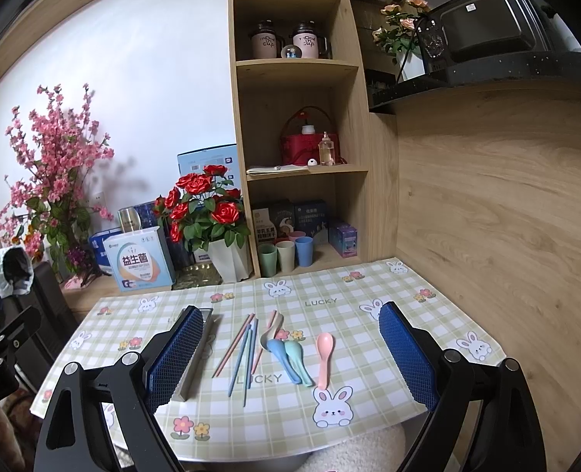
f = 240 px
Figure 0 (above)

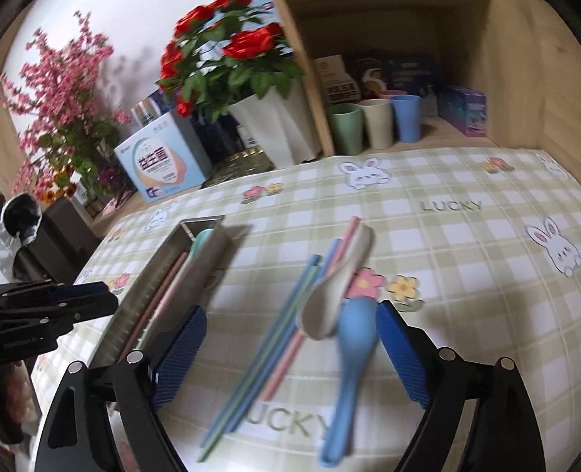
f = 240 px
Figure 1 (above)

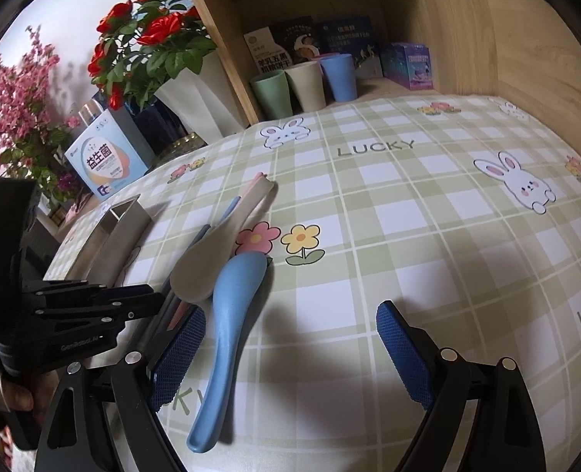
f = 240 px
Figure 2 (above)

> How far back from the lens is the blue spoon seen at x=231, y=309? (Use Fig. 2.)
approximately 5.5 inches
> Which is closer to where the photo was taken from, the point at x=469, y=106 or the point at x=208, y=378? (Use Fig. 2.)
the point at x=208, y=378
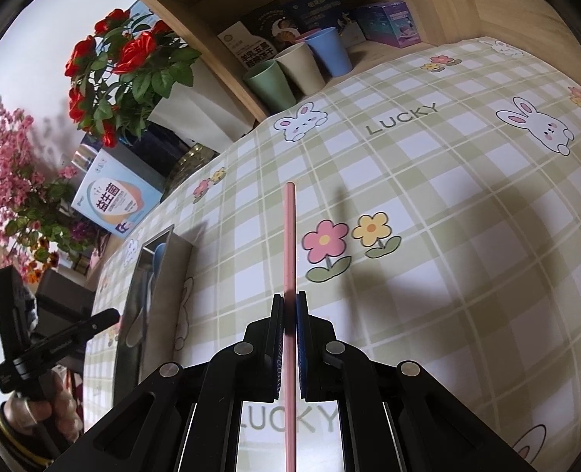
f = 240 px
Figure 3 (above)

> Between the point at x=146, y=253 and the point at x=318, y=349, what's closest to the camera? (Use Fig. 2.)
the point at x=318, y=349
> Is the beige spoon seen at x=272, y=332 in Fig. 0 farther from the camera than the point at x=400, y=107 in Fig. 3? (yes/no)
yes
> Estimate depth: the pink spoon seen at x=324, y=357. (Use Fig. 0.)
approximately 17.9 inches
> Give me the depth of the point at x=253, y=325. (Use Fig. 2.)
approximately 5.7 inches
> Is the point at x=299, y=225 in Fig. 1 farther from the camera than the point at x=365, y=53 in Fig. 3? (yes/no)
no
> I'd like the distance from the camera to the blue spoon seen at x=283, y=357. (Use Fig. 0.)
approximately 18.1 inches
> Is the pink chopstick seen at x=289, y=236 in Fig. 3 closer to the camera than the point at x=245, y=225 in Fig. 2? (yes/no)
yes
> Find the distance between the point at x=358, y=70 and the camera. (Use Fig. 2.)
approximately 21.2 inches
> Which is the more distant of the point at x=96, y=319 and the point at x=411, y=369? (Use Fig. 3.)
the point at x=96, y=319
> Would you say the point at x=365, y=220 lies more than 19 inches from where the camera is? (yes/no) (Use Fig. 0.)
yes
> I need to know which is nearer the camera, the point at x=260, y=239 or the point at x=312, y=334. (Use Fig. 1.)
the point at x=312, y=334
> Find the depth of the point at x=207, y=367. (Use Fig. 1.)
approximately 7.7 inches
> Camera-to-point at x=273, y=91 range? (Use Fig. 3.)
approximately 15.0 inches
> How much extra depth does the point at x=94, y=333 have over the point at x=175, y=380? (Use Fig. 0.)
approximately 17.5 inches
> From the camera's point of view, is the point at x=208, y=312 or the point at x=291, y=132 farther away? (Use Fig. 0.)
the point at x=291, y=132
